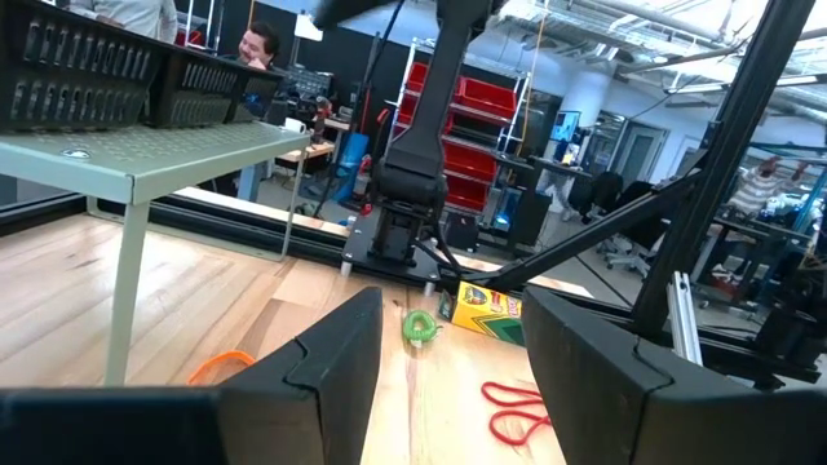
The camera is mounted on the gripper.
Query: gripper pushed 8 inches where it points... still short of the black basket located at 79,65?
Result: nope
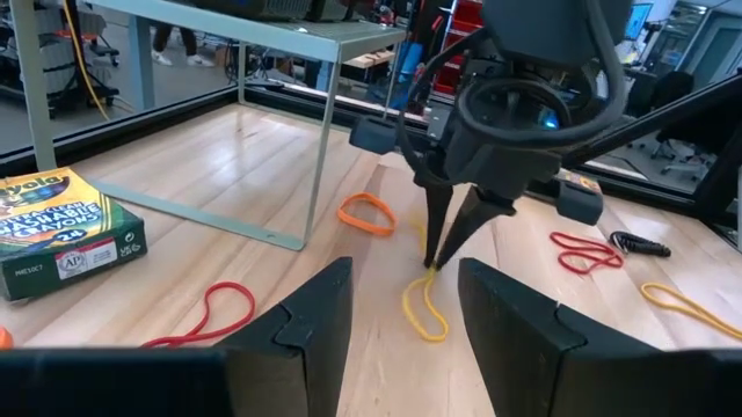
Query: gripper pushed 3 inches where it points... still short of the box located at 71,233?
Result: yep
